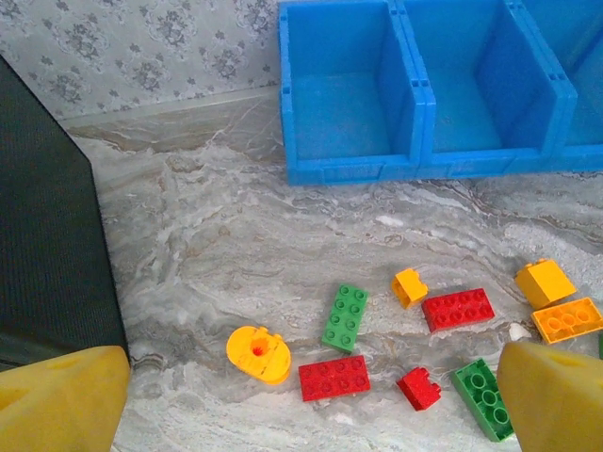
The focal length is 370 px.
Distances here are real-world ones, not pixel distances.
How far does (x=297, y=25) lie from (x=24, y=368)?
516mm

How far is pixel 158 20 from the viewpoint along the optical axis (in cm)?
47.5

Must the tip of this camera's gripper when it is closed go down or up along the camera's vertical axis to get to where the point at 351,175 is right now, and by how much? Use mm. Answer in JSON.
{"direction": "up", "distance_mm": 95}

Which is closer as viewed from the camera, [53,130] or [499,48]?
[53,130]

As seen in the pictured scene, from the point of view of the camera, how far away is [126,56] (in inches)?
19.94

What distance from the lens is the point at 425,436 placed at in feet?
1.11

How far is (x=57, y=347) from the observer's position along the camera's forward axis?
252 mm

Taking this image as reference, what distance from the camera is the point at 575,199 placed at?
0.46 m

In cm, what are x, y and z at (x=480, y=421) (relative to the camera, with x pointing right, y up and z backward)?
(15.9, -17.8, -33.4)

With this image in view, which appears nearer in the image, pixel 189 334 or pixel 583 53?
pixel 189 334

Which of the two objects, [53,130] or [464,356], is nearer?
[464,356]

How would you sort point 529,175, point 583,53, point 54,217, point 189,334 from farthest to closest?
point 583,53, point 529,175, point 189,334, point 54,217

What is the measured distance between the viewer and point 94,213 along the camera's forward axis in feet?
1.41

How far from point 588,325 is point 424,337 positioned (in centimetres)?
16.0

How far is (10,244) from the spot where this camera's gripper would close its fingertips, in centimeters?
24.9

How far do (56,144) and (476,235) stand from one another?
1.579 ft

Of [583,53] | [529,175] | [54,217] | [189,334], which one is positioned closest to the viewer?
[54,217]

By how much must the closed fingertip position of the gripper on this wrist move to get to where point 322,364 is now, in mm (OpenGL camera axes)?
(14, -96, -257)

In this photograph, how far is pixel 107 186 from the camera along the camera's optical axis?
48.5 cm

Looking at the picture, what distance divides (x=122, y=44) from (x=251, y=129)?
0.660 ft

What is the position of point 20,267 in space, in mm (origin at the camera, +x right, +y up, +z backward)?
(-190, -28, -243)

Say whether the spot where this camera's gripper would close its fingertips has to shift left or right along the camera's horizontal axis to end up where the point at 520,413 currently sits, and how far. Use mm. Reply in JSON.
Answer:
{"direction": "right", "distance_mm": 48}

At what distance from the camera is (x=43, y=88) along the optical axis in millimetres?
520

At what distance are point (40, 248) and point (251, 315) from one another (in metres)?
0.20

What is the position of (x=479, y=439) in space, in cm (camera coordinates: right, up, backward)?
(15.8, -19.5, -33.5)

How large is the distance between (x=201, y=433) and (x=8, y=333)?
199mm

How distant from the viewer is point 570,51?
1.825 ft
